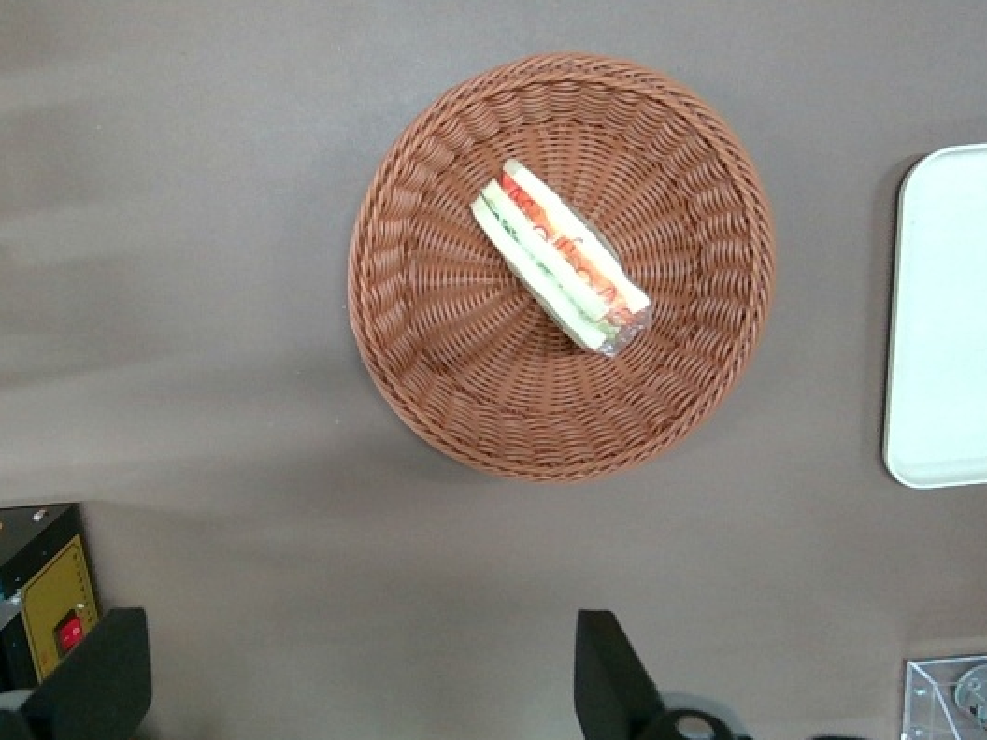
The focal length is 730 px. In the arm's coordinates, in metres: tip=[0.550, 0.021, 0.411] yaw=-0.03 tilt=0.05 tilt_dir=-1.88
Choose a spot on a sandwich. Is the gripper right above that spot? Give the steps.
Sandwich: at (559, 258)
Going straight down, the gripper lands at: (409, 347)
Gap right in the image: about 0.097 m
Gap up in the image: about 0.068 m
Image right, in the arm's axes = (cos(yaw), sin(yaw)) = (cos(-0.03), sin(-0.03)) = (1.000, -0.030)
Image up, in the arm's axes = (-sin(yaw), cos(yaw)) = (0.030, 1.000)
Move = gap right * image right + gap up * image up = 0.097 * (1.000, -0.030) + 0.068 * (0.030, 1.000) = (0.099, 0.065) m
Target = tip + move = (0.550, 0.021) + (0.099, 0.065) = (0.649, 0.086) m
Length of the move = sqrt(0.099^2 + 0.065^2) = 0.118 m
Lined up (within 0.02 m)? 0.118 >= 0.02, so no
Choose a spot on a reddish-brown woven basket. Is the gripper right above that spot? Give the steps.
Reddish-brown woven basket: at (419, 307)
Going straight down, the gripper lands at: (409, 347)
Gap right in the image: about 0.008 m
Gap up in the image: about 0.028 m
Image right, in the arm's axes = (cos(yaw), sin(yaw)) = (cos(-0.03), sin(-0.03)) = (1.000, -0.030)
Image up, in the arm's axes = (-sin(yaw), cos(yaw)) = (0.030, 1.000)
Move = gap right * image right + gap up * image up = 0.008 * (1.000, -0.030) + 0.028 * (0.030, 1.000) = (0.009, 0.028) m
Target = tip + move = (0.550, 0.021) + (0.009, 0.028) = (0.559, 0.049) m
Length of the move = sqrt(0.009^2 + 0.028^2) = 0.029 m
Lined up (within 0.02 m)? 0.029 >= 0.02, so no
